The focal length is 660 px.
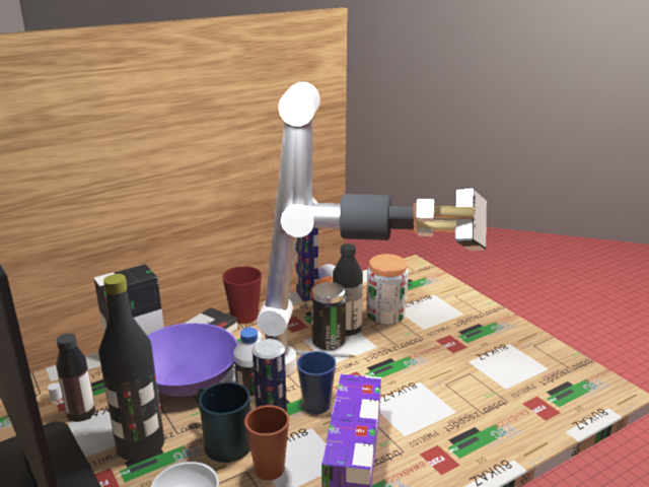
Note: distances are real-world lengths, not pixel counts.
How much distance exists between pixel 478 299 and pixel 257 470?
0.68 meters

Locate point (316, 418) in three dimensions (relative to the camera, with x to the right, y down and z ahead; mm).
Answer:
(-13, 295, 1118)

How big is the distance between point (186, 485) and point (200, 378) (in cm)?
25.6

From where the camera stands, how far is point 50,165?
1449 mm

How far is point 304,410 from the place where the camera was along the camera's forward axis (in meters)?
1.14

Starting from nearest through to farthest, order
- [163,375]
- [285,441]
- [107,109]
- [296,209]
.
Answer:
[285,441]
[296,209]
[163,375]
[107,109]

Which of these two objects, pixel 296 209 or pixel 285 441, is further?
pixel 296 209

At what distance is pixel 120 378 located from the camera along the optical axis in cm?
96.2

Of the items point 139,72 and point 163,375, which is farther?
point 139,72

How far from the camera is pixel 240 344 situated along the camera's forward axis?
1125 mm

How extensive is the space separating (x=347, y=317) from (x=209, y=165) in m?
0.58

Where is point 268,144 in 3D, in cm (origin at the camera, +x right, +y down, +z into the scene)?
(-14.6, -25.6, 172.1)

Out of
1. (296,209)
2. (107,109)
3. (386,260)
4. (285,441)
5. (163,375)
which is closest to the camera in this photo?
(285,441)

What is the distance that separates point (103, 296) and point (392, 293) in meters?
0.55

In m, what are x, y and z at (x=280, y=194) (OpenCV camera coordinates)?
(-0.071, -0.079, 1.072)

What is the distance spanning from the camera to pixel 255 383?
1.09 m

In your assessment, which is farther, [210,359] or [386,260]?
[386,260]

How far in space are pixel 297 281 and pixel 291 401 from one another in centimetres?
37.2

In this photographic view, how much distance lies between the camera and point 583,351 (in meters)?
2.57

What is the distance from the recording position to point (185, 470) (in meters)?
0.99

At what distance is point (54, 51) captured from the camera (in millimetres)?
1369

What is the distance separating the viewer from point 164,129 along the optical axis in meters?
1.56

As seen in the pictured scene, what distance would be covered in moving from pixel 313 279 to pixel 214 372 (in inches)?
12.93
